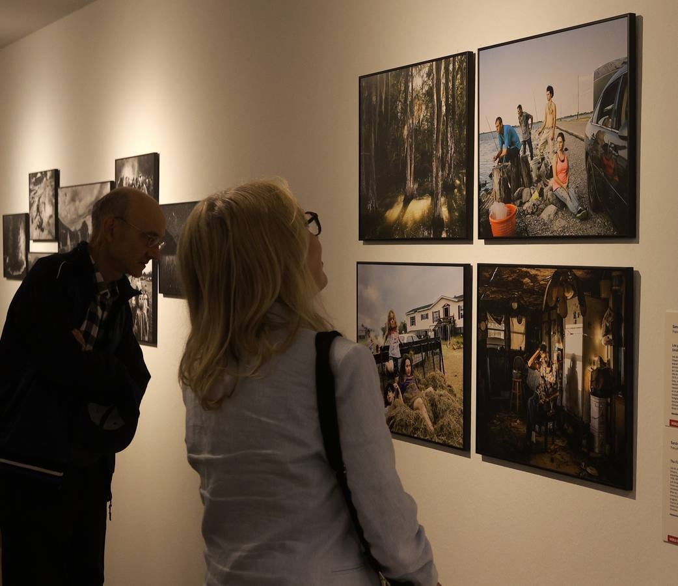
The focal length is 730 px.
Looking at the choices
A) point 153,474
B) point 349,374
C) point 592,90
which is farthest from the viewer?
point 153,474

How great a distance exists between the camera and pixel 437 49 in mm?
2525

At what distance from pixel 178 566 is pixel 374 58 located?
2830mm

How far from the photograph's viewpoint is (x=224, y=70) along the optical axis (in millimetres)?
3582

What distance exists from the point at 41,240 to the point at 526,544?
416 cm

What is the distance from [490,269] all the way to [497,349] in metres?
0.26

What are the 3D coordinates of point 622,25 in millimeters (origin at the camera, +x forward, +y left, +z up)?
(1968, -765, 723)

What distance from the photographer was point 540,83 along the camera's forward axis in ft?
7.10

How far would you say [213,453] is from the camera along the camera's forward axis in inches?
54.8

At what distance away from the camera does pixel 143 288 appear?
4.22m

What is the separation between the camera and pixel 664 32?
1.91 m

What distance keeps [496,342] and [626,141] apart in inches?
28.5

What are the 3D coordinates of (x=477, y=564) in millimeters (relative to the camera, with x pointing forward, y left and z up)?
(2461, -469, -915)

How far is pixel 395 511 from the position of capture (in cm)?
131

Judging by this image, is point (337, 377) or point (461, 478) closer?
point (337, 377)

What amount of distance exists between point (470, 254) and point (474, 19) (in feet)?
2.55

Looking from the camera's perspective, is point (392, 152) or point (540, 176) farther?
point (392, 152)

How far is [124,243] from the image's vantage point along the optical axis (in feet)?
9.27

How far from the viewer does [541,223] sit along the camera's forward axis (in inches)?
86.0

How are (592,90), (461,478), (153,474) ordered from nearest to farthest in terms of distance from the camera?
(592,90)
(461,478)
(153,474)

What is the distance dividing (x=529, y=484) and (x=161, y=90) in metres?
2.94

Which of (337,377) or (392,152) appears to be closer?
(337,377)

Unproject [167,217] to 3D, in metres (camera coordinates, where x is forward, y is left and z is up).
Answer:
(3.94, 0.93, 0.41)
